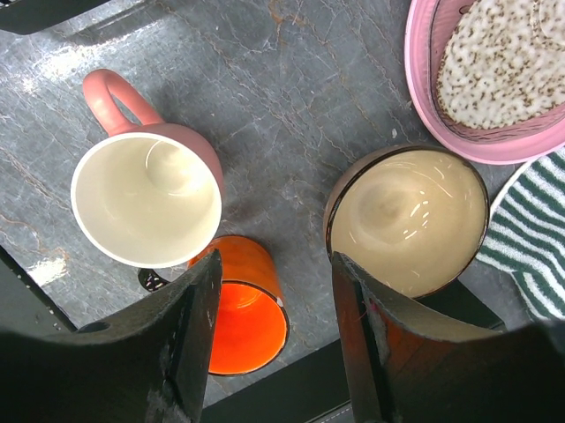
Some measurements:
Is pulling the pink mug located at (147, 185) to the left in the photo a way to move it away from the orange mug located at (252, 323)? Yes.
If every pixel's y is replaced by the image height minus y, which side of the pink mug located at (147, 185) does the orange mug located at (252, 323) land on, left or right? Right.
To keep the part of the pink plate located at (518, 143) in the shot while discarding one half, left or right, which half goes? Left.
